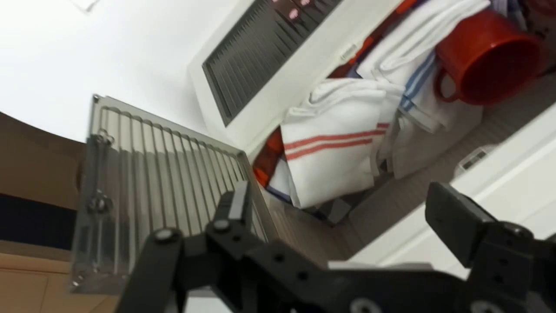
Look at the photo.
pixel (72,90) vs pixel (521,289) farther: Pixel (72,90).
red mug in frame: Yes.
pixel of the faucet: Not in this picture.
